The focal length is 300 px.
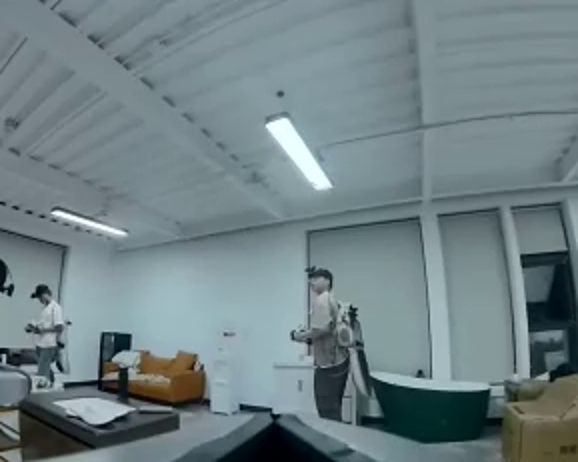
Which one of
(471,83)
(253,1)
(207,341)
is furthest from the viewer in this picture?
(207,341)

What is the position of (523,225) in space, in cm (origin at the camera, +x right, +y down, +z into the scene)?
(288.9, -14.6, 323.4)

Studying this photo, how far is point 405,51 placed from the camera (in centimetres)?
185.5

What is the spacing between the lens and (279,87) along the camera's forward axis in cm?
218.3

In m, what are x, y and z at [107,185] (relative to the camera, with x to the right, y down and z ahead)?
(-2.264, -0.624, 3.441)

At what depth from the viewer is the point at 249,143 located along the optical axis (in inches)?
111.33

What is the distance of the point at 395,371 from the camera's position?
3.310 m

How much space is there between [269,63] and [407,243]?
2.735 meters

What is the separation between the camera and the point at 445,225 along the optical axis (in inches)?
142.07

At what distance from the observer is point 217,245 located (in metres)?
4.742

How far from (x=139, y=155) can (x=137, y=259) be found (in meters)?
3.093

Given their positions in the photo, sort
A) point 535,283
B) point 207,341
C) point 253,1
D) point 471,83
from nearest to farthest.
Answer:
point 253,1 < point 471,83 < point 535,283 < point 207,341

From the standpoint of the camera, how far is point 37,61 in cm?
164.4

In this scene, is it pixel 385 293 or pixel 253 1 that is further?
pixel 385 293

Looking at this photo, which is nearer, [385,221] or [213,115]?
[213,115]

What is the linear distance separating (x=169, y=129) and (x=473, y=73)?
233.4 centimetres

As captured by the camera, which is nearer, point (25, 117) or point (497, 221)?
point (25, 117)

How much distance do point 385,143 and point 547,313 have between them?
9.114 ft

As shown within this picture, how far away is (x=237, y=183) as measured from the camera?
3.163 m

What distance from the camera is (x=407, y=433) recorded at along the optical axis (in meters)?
2.490

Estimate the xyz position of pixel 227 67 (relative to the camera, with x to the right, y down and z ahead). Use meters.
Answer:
(-0.420, -1.150, 1.983)

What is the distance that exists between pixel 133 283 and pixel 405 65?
541.7 cm

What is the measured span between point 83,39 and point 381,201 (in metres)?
3.361
